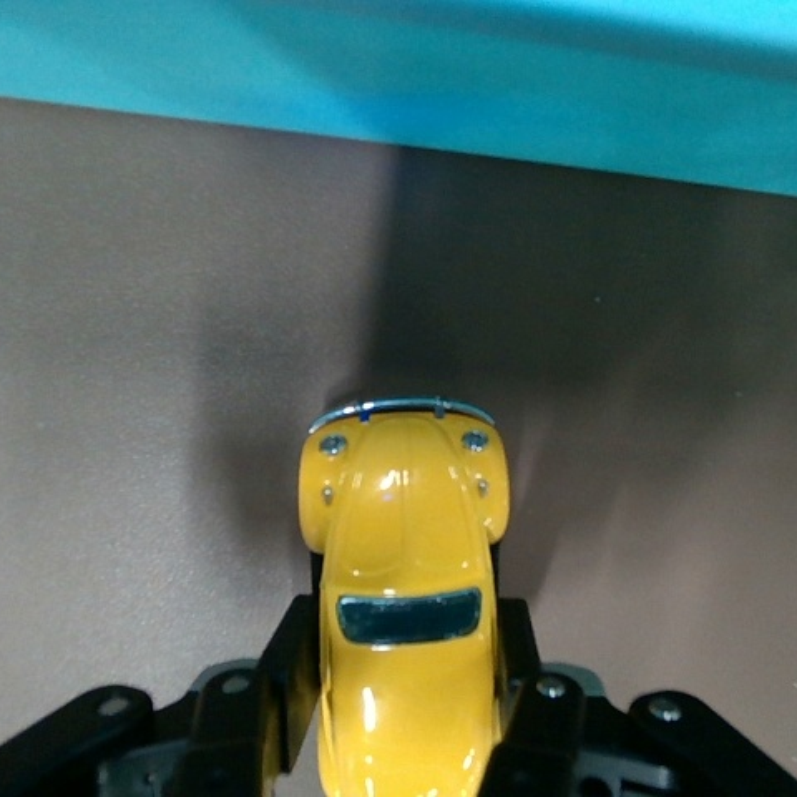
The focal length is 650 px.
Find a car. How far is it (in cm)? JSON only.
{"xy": [405, 490], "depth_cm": 14.2}
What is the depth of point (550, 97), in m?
0.102
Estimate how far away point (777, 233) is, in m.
0.168
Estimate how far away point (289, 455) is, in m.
0.163
